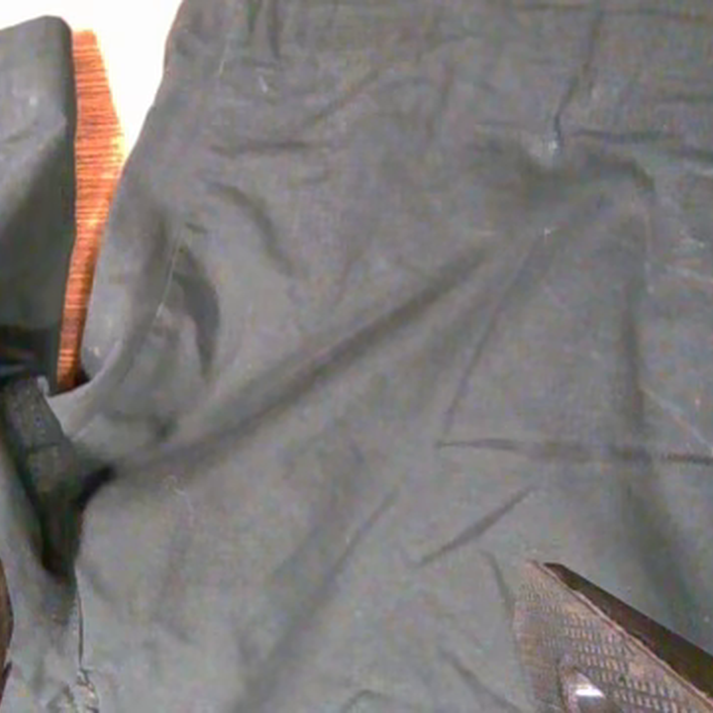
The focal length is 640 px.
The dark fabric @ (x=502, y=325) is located 166 mm from the end effector's fingertips.
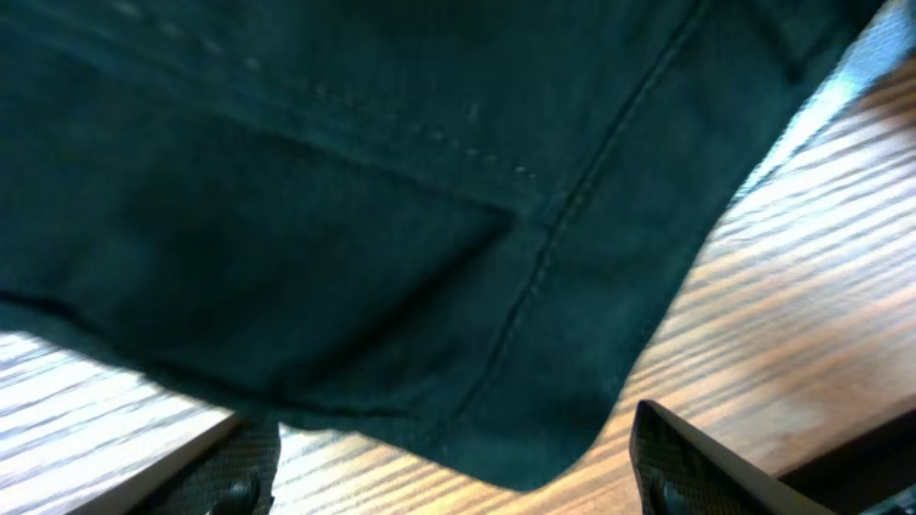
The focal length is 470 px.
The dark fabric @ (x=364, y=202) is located 48 mm from the end effector's fingertips.
